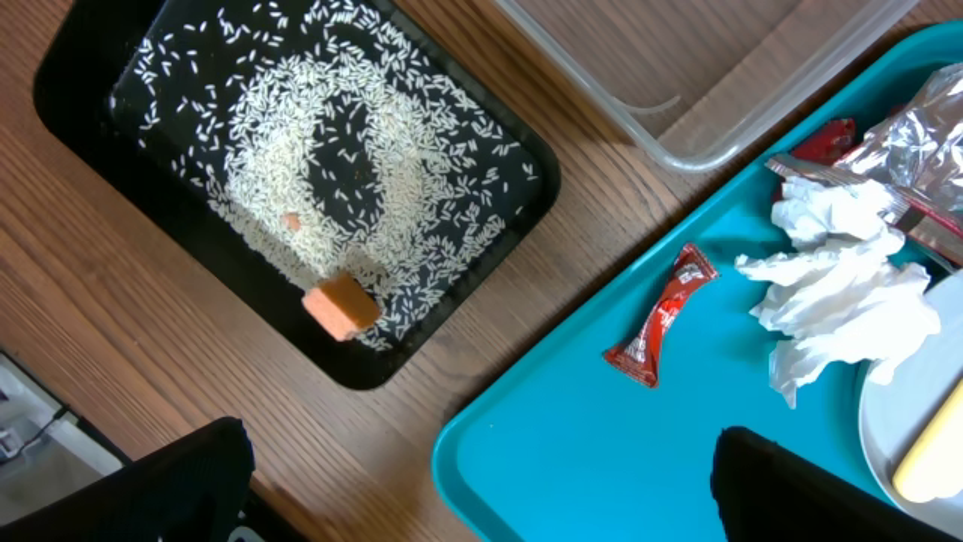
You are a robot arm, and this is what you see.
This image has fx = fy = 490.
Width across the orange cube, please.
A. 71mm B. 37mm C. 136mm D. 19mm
B
